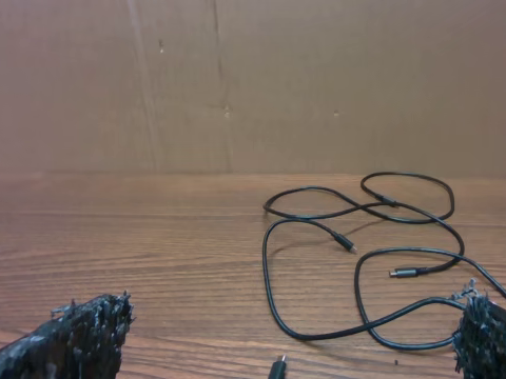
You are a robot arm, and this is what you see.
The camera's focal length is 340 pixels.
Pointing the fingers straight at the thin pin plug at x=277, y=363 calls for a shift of 2 cm to the left and 17 cm down.
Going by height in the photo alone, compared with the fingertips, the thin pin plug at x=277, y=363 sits lower.
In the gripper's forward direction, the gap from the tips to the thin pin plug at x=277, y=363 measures 12 cm.
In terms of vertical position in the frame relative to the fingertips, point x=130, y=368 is further down.
